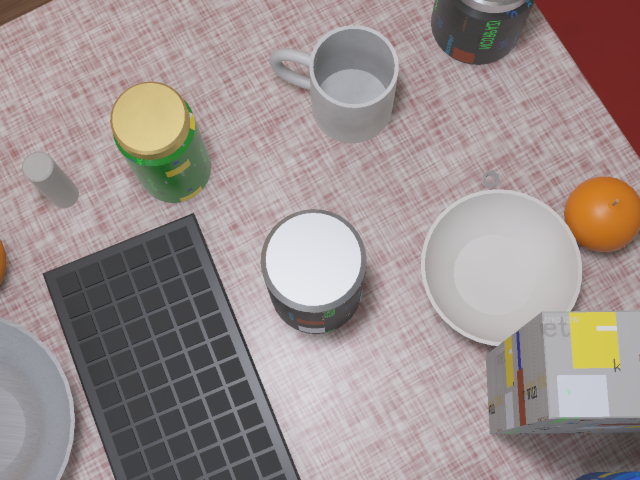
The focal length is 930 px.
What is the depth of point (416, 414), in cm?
72.8
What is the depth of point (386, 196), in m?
0.772
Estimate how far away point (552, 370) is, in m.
0.531
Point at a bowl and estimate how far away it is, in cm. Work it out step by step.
Location: (499, 264)
Edge pixels: (428, 296), (569, 228)
Size in the image = √((569 − 428)² + (296 − 228)²) = 157 px
Actual size ≈ 12.4 cm
Depth = focal length × actual size / size in the image = 930 × 12.4 / 157 = 73.5 cm
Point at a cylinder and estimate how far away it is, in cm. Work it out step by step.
Location: (50, 179)
Edge pixels: (40, 191), (61, 169)
Size in the image = √((61 − 40)² + (191 − 169)²) = 30 px
Actual size ≈ 2.4 cm
Depth = focal length × actual size / size in the image = 930 × 2.4 / 30 = 74.4 cm
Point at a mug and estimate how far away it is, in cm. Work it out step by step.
Location: (348, 79)
Edge pixels: (311, 104), (388, 42)
Size in the image = √((388 − 311)² + (104 − 42)²) = 99 px
Actual size ≈ 7.9 cm
Depth = focal length × actual size / size in the image = 930 × 7.9 / 99 = 74.2 cm
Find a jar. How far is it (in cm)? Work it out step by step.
Location: (161, 141)
Edge pixels: (127, 162), (195, 121)
Size in the image = √((195 − 127)² + (162 − 121)²) = 79 px
Actual size ≈ 5.7 cm
Depth = focal length × actual size / size in the image = 930 × 5.7 / 79 = 67.1 cm
